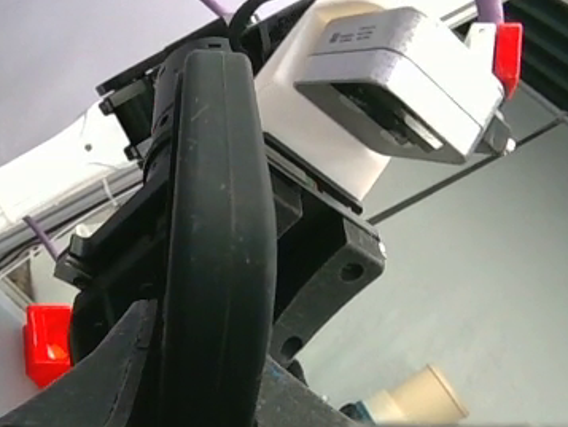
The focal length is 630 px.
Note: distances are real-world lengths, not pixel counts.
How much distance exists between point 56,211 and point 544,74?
312.4 centimetres

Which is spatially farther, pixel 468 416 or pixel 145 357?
pixel 468 416

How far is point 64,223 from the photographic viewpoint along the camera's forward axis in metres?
0.78

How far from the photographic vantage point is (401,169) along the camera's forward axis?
3.49 metres

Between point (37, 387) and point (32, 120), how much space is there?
0.41 m

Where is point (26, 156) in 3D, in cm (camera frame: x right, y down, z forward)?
(-22.3, -4.9, 51.7)

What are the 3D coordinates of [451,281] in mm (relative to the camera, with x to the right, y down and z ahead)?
(763, 317, 3022)

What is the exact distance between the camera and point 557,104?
11.220 feet

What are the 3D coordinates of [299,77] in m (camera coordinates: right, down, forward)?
(0.004, -0.041, 0.193)

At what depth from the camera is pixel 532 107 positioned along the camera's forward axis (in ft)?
11.68

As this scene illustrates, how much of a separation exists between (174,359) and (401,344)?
2911 mm

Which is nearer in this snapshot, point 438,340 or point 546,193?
point 438,340

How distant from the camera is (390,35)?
17.0 centimetres

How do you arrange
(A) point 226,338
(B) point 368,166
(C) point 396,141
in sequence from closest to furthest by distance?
1. (A) point 226,338
2. (C) point 396,141
3. (B) point 368,166

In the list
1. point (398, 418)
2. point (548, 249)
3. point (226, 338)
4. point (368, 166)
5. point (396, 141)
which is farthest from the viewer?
point (548, 249)

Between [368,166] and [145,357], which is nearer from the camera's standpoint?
[145,357]

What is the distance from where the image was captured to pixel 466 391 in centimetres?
270.0

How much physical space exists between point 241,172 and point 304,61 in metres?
0.11

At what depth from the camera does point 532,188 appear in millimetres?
3222

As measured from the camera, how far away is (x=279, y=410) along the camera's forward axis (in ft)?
0.27

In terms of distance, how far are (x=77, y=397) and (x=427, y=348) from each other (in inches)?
114.27

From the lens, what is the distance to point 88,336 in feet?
0.72
